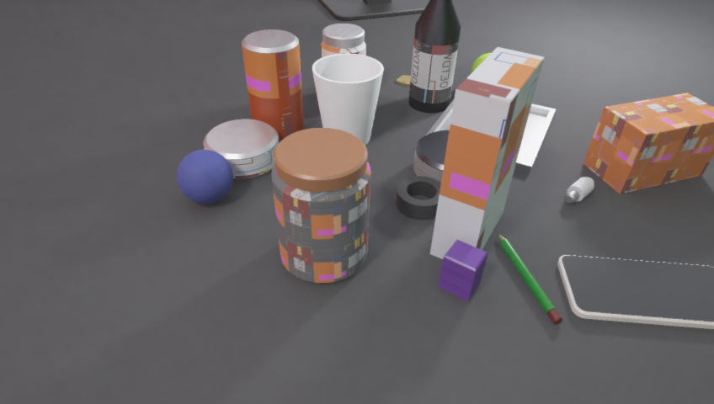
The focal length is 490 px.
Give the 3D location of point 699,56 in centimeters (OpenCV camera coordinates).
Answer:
(60.3, -25.6, 86.3)

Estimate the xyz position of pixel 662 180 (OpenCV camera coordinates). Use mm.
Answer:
(348, -24, 558)

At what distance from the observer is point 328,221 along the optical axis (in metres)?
0.39

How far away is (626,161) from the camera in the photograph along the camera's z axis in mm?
531

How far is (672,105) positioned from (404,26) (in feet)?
1.76

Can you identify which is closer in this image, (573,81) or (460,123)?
(460,123)

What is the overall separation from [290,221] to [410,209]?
0.503 feet

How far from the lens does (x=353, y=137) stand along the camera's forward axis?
0.41 metres

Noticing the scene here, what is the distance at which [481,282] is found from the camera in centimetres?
44.3

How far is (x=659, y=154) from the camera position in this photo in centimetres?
52.7

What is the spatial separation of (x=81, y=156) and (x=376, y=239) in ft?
1.24

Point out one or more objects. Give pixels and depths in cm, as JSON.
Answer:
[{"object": "cup", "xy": [348, 98], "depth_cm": 55.5}, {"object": "can", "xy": [244, 146], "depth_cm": 54.7}, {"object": "jar", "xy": [322, 203], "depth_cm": 37.5}]

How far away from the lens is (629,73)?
0.80m

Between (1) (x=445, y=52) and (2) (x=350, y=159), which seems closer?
(2) (x=350, y=159)

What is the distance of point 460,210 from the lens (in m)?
0.42

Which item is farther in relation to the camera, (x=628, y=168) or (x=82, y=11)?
(x=82, y=11)

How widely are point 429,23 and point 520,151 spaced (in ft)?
0.65

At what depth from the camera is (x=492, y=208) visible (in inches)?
17.30
